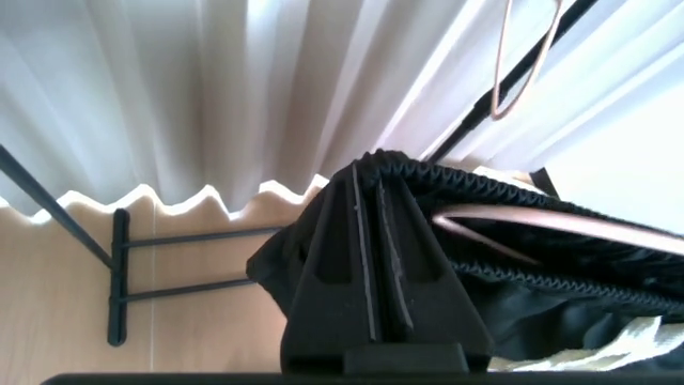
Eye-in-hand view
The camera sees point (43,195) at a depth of 592 millimetres.
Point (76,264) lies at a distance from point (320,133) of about 841 millimetres.
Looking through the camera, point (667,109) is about 1221 millimetres away.
